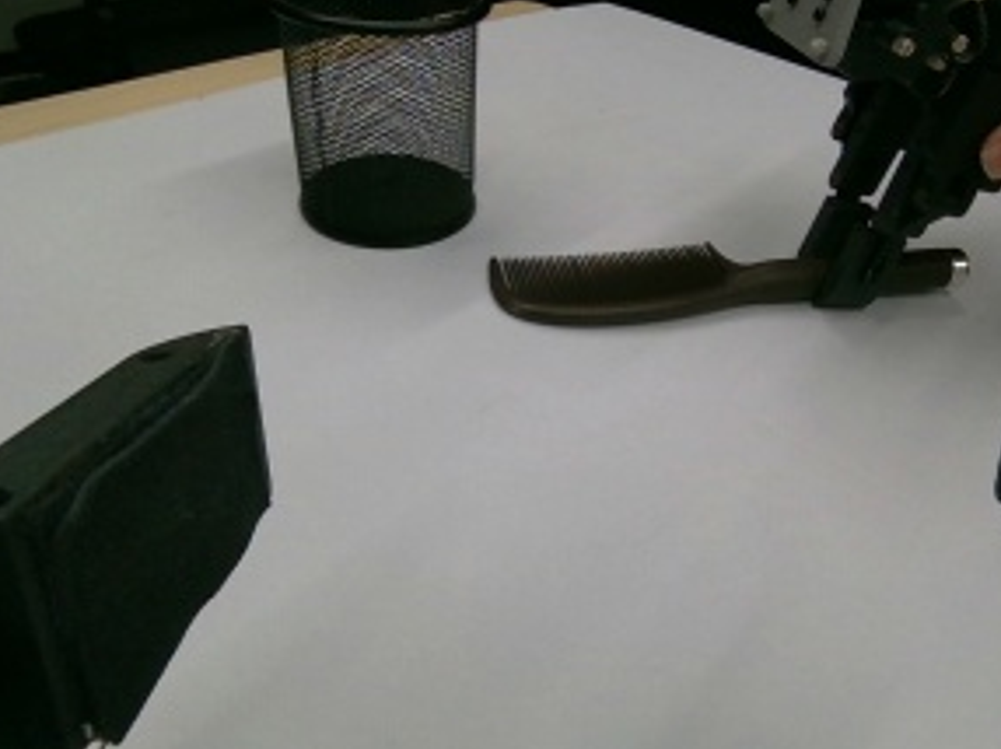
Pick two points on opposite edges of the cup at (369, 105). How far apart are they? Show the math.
Actual size ≈ 7.6 cm
Opposite edges: (288, 105), (474, 105)
Size in pixels = 474 - 288 = 186 px
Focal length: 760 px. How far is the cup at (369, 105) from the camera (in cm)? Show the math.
Depth = focal length * actual size / size in pixels = 760 * 7.6 / 186 = 31.1 cm
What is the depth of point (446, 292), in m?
0.323
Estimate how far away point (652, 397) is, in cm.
28.6
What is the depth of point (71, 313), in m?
0.285
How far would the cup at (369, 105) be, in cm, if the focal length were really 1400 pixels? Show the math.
Depth = focal length * actual size / size in pixels = 1400 * 7.6 / 186 = 57.2 cm
